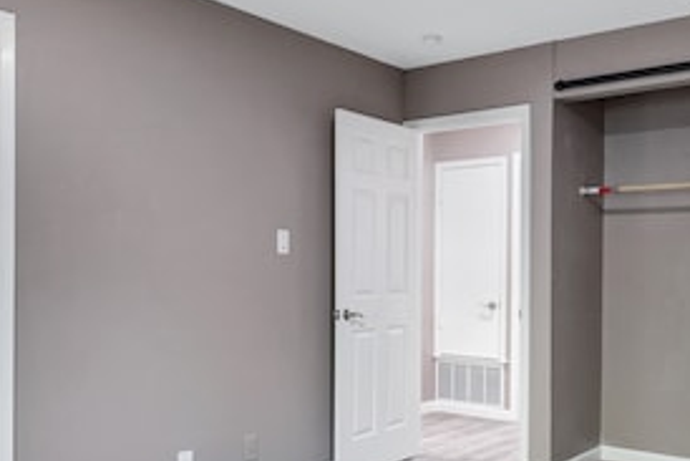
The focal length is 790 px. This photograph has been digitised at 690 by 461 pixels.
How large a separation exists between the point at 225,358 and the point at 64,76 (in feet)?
5.02

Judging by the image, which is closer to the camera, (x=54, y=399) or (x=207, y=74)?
(x=54, y=399)

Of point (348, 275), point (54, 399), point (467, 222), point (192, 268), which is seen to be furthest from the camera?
point (467, 222)

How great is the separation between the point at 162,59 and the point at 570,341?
9.10 ft

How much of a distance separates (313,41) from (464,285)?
2.75 meters

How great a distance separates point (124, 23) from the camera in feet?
11.7

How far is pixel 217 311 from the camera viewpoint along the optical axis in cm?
396

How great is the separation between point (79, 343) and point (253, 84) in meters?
1.62

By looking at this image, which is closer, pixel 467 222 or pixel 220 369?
pixel 220 369

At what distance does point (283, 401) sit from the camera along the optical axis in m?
4.30

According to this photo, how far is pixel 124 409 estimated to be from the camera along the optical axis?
3.51 metres

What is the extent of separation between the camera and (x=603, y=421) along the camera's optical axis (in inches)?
196

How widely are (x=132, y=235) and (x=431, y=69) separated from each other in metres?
2.43

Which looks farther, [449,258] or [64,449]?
[449,258]

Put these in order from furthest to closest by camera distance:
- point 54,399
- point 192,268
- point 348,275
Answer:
1. point 348,275
2. point 192,268
3. point 54,399

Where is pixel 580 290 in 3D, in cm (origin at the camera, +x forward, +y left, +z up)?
(477, -145, -37)

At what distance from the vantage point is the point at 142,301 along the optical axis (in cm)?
360

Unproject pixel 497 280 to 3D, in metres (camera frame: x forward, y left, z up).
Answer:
(6.33, -1.24, -0.41)

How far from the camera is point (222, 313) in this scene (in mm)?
3987

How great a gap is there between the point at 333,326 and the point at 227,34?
5.69ft

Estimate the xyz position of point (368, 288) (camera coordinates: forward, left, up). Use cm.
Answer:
(476, -15, -35)

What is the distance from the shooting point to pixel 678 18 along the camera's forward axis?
13.4 feet

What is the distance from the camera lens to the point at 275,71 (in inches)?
171
